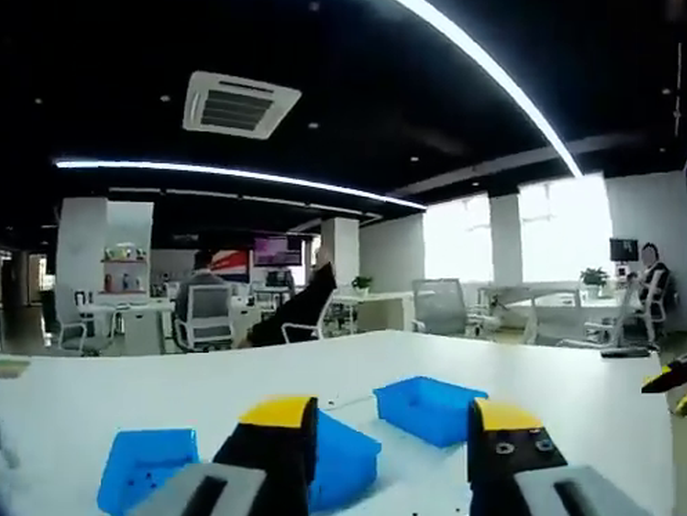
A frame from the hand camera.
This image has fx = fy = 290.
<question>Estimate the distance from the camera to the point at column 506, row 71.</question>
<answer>1.65 m</answer>
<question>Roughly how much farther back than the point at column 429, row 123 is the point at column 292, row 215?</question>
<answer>2.42 m</answer>
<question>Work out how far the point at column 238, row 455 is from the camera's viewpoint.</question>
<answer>0.07 m</answer>
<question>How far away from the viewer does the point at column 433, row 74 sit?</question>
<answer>1.99 m</answer>
